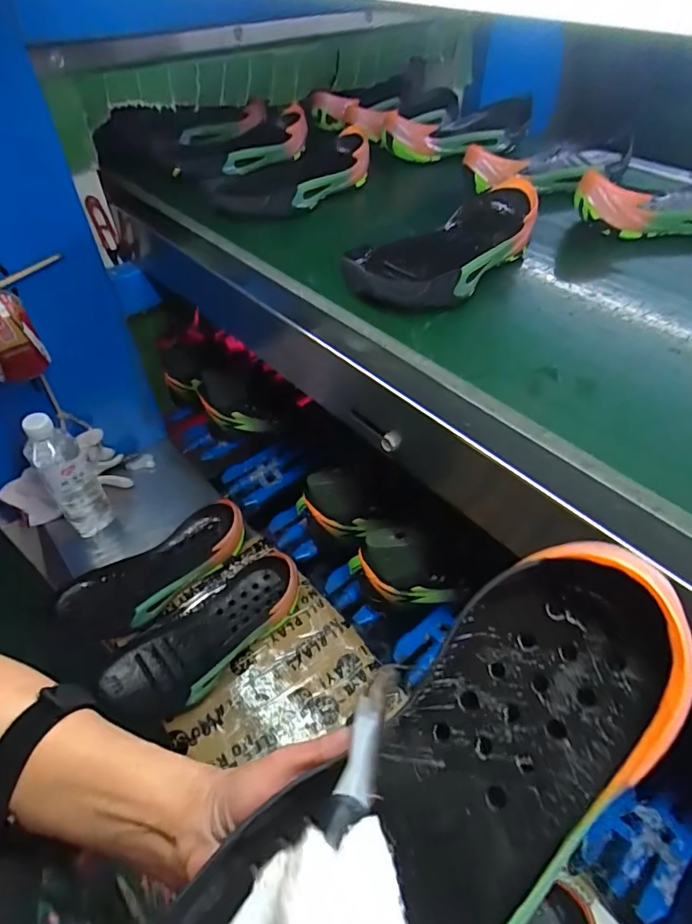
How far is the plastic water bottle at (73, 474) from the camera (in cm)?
69.9
